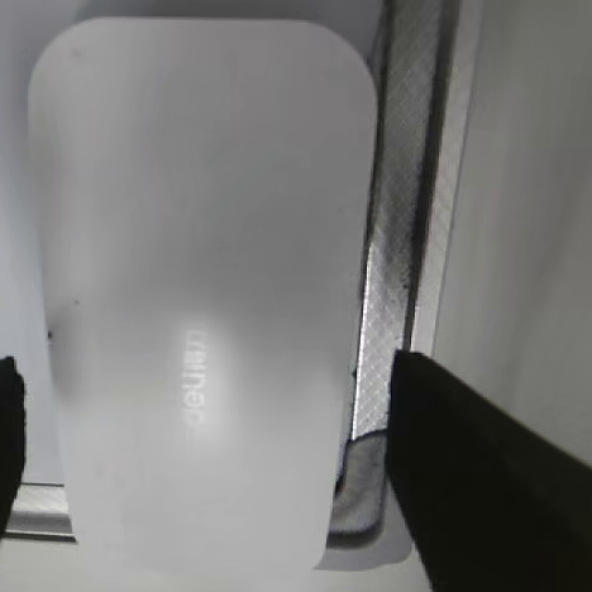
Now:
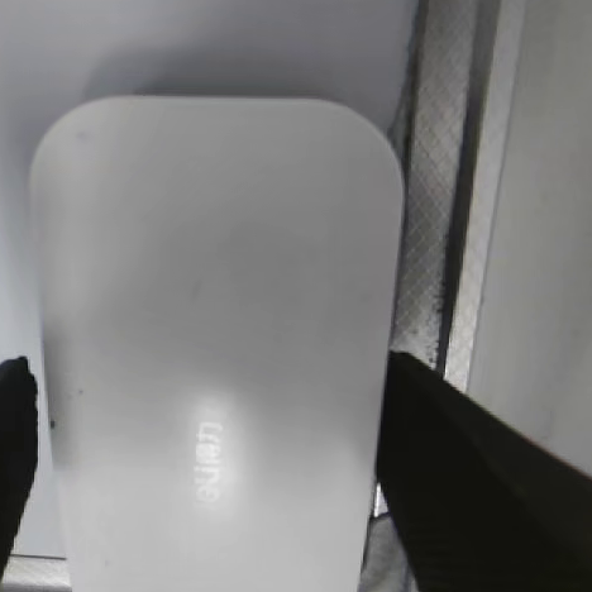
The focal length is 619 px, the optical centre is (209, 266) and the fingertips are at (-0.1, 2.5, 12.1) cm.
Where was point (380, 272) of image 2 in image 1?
[355, 187]
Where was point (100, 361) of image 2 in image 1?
[95, 275]
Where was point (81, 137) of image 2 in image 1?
[77, 57]
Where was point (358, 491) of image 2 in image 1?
[333, 418]
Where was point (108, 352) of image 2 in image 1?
[102, 267]
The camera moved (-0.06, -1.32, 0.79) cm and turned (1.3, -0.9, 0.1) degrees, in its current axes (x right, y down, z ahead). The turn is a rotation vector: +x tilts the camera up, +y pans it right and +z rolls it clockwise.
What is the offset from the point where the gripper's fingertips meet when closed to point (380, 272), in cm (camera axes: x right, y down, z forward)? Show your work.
Match in image 1: (355, 187)
Lens distortion: small
Without the rotation = (355, 187) rotated by (-1.3, 0.9, -0.1) degrees = (365, 201)
Disparity in y = 201 - 272 = -71 px
Pixels from centre = 201 - 266 = -65 px
Depth = (focal length × move down - pixels from centre × move ahead) / disparity = (619 × (-1.32) - (-65) × 0.79) / (-71) = (-817.08 - (-51.35)) / (-71) = -765.73 / (-71) = 10.8 cm
Right of the camera = (x - centre x) × depth / focal length = (380 - 209) × 10.8 / 619 = 3.0 cm
Down from the camera = (y - centre y) × depth / focal length = (272 - 266) × 10.8 / 619 = 0.1 cm
From the fingertips = (right, down, depth) - fingertips = (3.0, 0.1, 10.8) - (-0.1, 2.5, 12.1) = (3.1, -2.4, -1.3) cm
Between the fingers? no
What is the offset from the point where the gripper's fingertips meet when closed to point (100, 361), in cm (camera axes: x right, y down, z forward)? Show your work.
Match in image 1: (95, 275)
Lens distortion: small
Without the rotation = (95, 275) rotated by (-1.3, 0.9, -0.1) degrees = (105, 289)
Disparity in y = 289 - 361 = -72 px
Pixels from centre = 289 - 266 = 23 px
Depth = (focal length × move down - pixels from centre × move ahead) / disparity = (619 × (-1.32) - 23 × 0.79) / (-72) = (-817.08 - 18.17) / (-72) = -835.25 / (-72) = 11.6 cm
Right of the camera = (x - centre x) × depth / focal length = (100 - 209) × 11.6 / 619 = -2.0 cm
Down from the camera = (y - centre y) × depth / focal length = (361 - 266) × 11.6 / 619 = 1.8 cm
From the fingertips = (right, down, depth) - fingertips = (-2.0, 1.8, 11.6) - (-0.1, 2.5, 12.1) = (-1.9, -0.7, -0.5) cm
Between the fingers? yes
